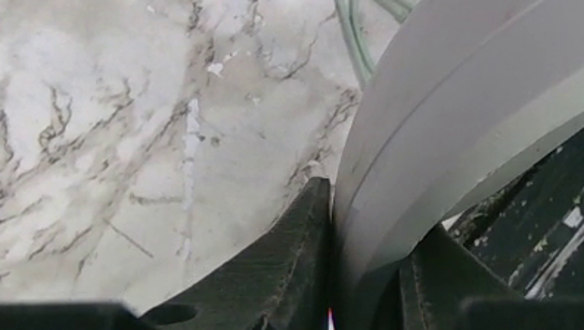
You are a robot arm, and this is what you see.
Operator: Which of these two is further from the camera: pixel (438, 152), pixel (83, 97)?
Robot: Pixel (83, 97).
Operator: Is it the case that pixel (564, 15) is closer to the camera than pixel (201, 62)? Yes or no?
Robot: Yes.
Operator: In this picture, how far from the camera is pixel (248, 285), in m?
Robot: 0.087 m.
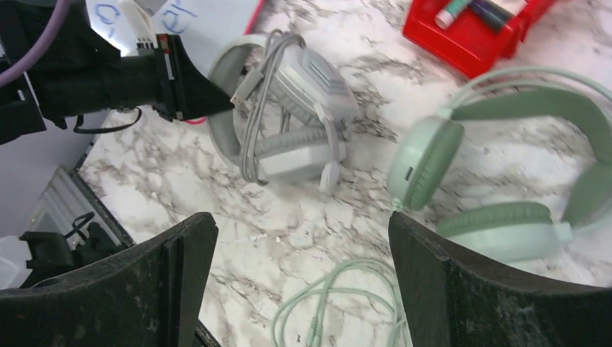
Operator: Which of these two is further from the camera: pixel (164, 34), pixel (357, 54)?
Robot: Pixel (357, 54).
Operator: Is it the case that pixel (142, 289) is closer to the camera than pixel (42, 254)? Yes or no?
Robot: Yes.
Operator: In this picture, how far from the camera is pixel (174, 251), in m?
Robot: 0.106 m.
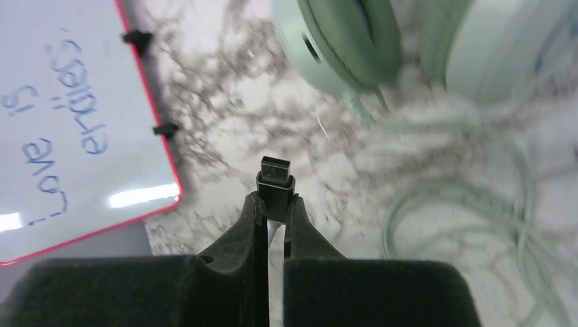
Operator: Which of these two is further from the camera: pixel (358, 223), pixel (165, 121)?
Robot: Pixel (165, 121).
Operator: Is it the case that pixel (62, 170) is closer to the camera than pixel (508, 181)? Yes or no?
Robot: No.
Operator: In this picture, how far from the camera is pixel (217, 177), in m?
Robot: 0.423 m.
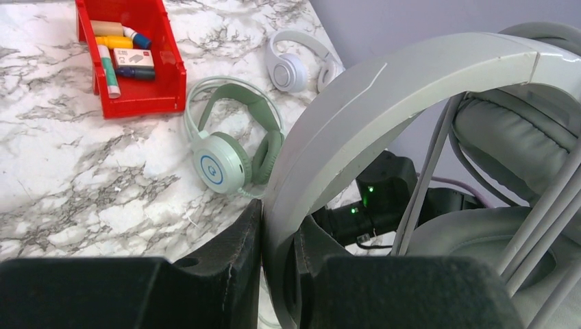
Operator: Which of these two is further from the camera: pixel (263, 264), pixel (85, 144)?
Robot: Pixel (85, 144).
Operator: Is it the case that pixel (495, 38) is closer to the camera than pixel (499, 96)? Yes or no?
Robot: Yes.
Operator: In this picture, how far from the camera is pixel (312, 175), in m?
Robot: 0.092 m.
